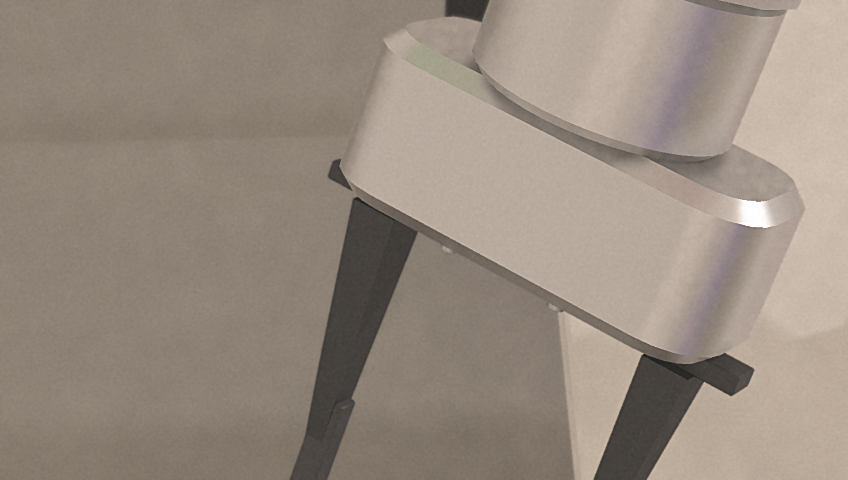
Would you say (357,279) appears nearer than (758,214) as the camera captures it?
No

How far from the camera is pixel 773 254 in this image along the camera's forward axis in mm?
572

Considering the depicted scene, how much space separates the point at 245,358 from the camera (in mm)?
1922

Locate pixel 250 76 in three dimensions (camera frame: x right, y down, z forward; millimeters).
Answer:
(-167, -157, 2128)

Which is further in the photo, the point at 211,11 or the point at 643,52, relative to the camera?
the point at 211,11

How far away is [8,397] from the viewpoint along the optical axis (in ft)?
6.218

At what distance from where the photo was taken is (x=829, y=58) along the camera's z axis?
1.142m

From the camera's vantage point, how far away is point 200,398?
1.896 m

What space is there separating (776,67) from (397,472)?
0.793 meters

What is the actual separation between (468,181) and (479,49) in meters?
0.035

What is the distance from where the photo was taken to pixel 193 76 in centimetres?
212.8

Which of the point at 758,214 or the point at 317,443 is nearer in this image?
the point at 758,214

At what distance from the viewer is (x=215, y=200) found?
2032mm

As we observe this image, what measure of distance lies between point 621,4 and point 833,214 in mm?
558

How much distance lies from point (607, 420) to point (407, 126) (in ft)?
1.444

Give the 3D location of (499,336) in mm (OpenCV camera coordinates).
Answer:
(66, 84, 1938)

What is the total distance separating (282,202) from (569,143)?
1.476 m

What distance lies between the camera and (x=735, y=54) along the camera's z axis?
1.818ft

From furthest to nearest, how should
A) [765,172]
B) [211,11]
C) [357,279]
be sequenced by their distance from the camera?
[211,11] > [357,279] > [765,172]

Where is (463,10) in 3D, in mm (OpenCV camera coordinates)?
(35, -203, 1956)

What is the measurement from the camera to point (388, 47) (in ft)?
1.932

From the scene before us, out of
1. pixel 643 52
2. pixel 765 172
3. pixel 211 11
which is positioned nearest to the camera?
pixel 643 52

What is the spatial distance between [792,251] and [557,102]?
530 mm
